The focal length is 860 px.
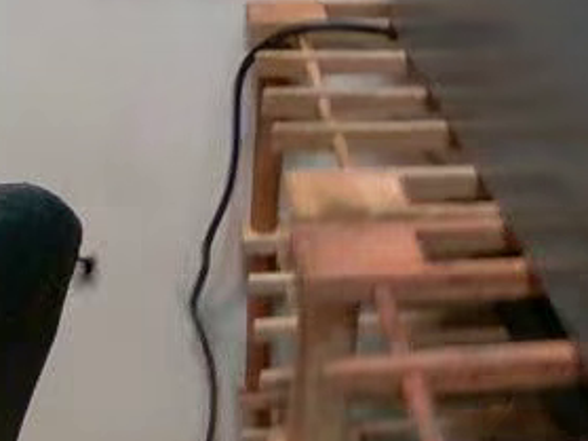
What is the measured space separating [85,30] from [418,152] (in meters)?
0.224

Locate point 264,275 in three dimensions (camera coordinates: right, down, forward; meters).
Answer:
(-0.022, 0.040, 0.638)

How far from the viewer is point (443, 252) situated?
40.4cm

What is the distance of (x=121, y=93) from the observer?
22.07 inches

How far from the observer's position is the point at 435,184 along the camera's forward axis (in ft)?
1.485

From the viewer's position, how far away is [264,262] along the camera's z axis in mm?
648

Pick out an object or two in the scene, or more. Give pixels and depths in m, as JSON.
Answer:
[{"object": "wooden wine rack", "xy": [414, 361], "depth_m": 0.334}]

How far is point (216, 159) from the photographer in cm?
59.9

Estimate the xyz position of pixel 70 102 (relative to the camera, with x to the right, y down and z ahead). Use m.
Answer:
(-0.149, -0.079, 0.560)

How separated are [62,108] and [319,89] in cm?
17.4

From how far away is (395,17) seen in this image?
21.87 inches

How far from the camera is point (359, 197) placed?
0.399 m

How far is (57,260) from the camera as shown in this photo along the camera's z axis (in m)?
0.098

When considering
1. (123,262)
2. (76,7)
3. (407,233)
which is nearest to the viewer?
(407,233)

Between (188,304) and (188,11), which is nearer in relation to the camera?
(188,11)

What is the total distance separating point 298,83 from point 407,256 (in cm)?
22.5

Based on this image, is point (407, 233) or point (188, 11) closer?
point (407, 233)

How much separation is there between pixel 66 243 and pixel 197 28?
458 mm
